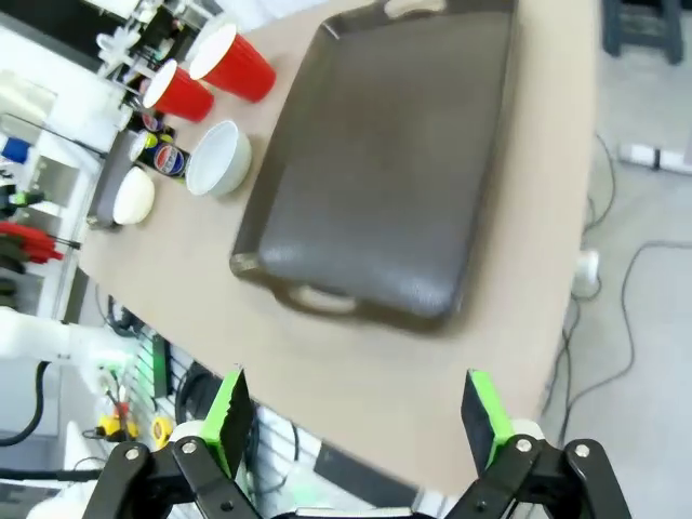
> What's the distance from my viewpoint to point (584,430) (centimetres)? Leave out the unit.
88.3
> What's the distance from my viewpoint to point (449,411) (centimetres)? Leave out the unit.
28.8
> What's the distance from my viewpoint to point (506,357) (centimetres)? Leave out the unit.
27.3
